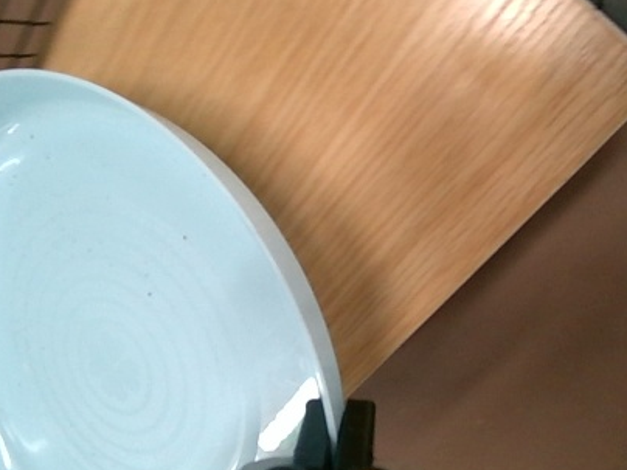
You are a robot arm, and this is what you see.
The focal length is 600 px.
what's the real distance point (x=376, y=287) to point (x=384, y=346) approx. 19 mm
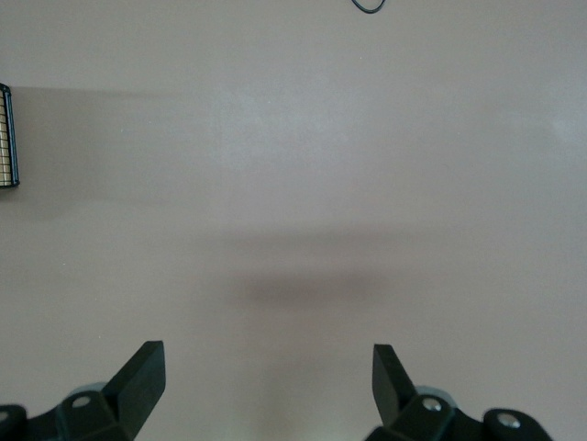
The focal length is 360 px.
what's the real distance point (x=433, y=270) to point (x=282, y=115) approx. 367 mm
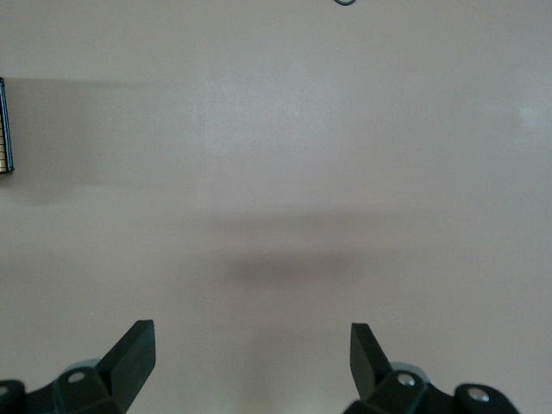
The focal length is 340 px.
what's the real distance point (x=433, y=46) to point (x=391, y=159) approx. 201 mm
